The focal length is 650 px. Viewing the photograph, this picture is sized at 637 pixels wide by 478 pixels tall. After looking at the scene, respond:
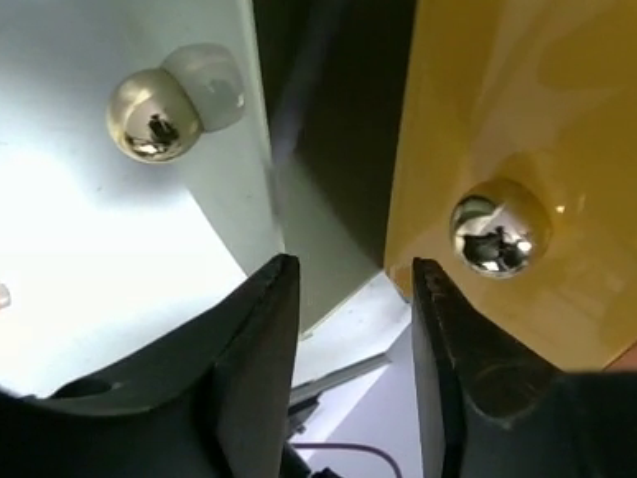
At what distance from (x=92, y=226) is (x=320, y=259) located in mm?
108

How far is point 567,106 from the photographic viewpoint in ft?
0.394

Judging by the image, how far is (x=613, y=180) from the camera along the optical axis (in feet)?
0.404

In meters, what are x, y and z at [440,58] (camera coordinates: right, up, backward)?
(0.027, 0.040, -0.139)

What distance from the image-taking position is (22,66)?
7.92 inches

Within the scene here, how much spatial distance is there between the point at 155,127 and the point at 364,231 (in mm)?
101

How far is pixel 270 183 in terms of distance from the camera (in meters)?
0.156

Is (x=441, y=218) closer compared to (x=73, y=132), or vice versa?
(x=441, y=218)

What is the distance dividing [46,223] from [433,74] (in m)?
0.175

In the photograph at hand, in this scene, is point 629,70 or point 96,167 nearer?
point 629,70

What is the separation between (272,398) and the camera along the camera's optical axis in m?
0.107

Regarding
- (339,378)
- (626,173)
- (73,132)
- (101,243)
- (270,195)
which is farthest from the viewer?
(339,378)

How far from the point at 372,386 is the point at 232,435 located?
875 millimetres

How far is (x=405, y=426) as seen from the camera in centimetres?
91.5

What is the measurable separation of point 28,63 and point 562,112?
0.160 m

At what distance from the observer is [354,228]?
0.236 meters

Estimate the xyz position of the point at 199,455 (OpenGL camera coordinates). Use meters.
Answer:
(-0.012, -0.021, -0.066)

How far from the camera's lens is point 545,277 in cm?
16.5

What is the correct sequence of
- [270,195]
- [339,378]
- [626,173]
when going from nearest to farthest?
[626,173]
[270,195]
[339,378]

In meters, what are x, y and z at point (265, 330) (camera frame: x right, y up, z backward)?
(-0.008, -0.014, -0.103)

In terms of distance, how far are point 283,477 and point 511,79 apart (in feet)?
1.900

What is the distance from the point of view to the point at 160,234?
1.039ft

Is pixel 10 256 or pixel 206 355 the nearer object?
pixel 206 355
